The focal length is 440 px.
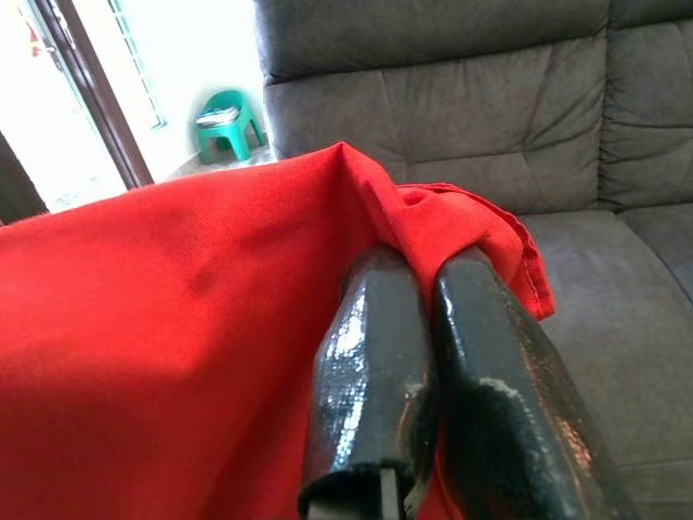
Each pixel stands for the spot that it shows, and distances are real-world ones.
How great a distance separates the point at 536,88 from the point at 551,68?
43 millimetres

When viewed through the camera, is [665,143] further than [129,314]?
Yes

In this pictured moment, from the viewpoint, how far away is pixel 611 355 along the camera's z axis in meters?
0.517

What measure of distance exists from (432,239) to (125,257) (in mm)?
68

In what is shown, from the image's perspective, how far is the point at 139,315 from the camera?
0.088 meters

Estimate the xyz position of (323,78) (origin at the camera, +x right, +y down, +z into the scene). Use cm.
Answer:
(-4.7, -35.7, 89.4)

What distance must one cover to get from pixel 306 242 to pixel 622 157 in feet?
2.998

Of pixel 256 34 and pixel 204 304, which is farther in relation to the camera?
pixel 256 34

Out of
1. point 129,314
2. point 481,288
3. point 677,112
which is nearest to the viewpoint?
point 481,288

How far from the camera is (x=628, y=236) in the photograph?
73.9 centimetres

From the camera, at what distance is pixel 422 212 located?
0.256 ft

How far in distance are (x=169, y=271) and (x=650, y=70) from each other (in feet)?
3.138

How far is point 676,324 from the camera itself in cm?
53.8

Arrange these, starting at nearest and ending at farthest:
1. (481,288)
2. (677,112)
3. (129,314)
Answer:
(481,288)
(129,314)
(677,112)

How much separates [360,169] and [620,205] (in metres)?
0.920

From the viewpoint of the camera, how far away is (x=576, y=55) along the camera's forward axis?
0.804m

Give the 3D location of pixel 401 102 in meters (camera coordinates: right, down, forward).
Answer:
(0.108, -0.296, 0.857)

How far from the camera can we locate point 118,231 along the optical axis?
0.101 meters

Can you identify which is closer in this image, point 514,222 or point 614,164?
point 514,222

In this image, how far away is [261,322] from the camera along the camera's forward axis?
0.092 metres

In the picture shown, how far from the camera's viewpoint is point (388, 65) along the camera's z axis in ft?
2.813

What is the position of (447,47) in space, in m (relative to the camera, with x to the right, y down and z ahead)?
(0.192, -0.389, 0.823)

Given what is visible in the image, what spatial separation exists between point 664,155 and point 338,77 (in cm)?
63.2
